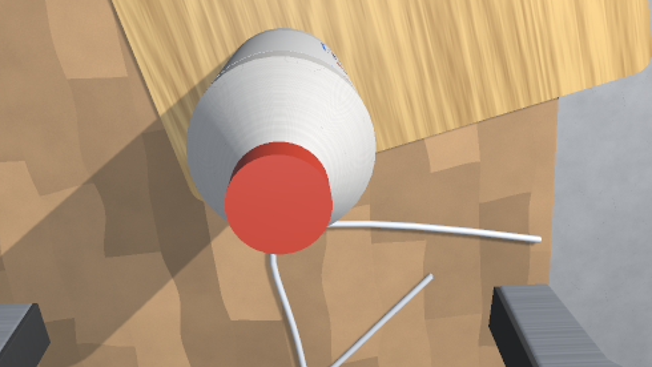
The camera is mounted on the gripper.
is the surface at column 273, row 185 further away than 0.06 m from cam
Yes.

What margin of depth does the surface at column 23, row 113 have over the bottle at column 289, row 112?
Roughly 0.13 m.

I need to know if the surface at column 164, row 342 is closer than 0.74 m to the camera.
Yes.

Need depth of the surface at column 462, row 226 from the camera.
Roughly 0.35 m.

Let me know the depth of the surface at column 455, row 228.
Roughly 0.35 m.

